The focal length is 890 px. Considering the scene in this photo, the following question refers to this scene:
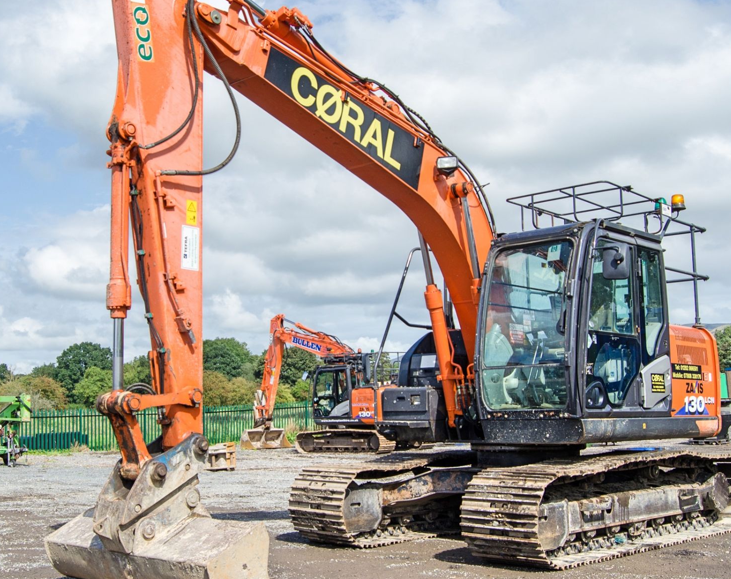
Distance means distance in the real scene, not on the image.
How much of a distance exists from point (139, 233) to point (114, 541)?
2.14 meters

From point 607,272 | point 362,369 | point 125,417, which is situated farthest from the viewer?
point 362,369

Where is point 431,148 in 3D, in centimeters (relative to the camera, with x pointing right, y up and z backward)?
(65, 140, -876)

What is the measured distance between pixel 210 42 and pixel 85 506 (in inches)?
305

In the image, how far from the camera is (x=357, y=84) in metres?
8.22

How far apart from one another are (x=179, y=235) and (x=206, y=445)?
5.16 ft

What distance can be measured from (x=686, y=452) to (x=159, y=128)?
610 cm

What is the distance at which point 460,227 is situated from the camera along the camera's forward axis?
29.2 ft

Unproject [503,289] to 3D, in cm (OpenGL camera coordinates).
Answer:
(129, 0, -826)

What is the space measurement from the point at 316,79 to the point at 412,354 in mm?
3522

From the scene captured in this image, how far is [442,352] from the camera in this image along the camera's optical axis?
889 cm

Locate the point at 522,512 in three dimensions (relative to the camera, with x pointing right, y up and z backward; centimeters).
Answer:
(124, -176, -702)

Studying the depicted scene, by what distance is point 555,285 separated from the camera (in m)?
7.99

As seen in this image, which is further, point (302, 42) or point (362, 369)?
point (362, 369)

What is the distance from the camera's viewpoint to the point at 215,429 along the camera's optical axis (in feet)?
99.1

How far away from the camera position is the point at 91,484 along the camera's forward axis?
632 inches

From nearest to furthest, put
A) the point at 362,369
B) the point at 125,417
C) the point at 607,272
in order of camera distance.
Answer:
1. the point at 125,417
2. the point at 607,272
3. the point at 362,369

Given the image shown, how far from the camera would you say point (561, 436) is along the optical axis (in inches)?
297

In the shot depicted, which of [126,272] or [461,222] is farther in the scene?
[461,222]

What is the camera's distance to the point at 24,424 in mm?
27426

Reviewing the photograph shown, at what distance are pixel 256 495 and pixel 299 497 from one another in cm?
507

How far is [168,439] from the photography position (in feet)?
20.5
